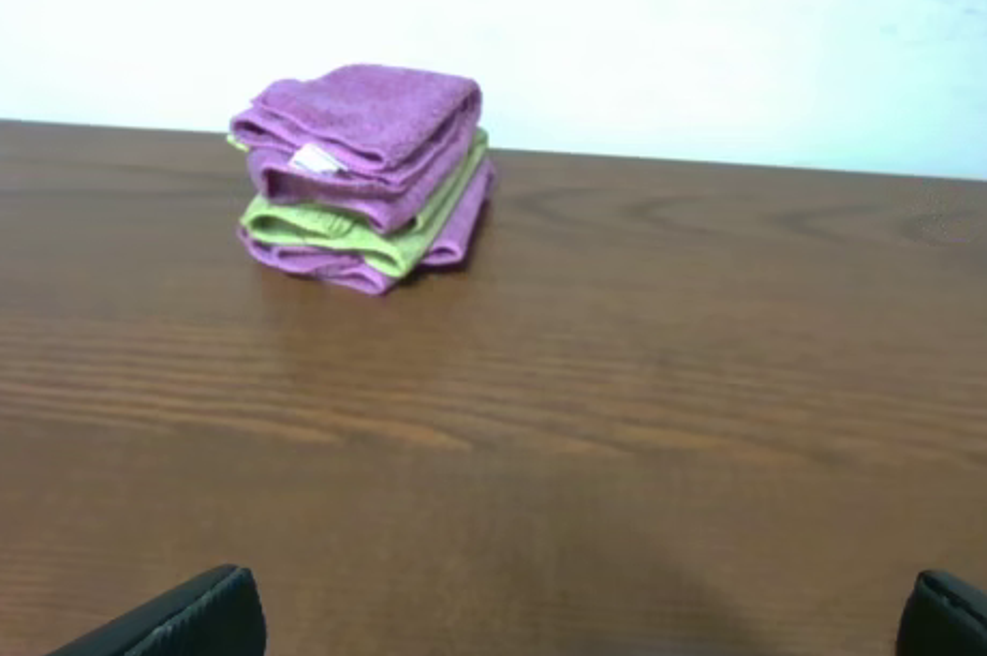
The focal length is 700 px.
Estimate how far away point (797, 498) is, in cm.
31.2
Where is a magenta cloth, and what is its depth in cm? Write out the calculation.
Location: (391, 118)
Endpoints: (233, 122), (459, 160)
Size in pixels = √((459 - 233)² + (160 - 122)²) = 229 px
Actual size ≈ 12.8 cm
Distance from the camera = focal length × actual size / size in pixels = 700 × 12.8 / 229 = 39.1 cm
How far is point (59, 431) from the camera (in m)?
0.315
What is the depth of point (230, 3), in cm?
54.2
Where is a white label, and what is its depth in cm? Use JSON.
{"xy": [310, 157], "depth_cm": 35.7}
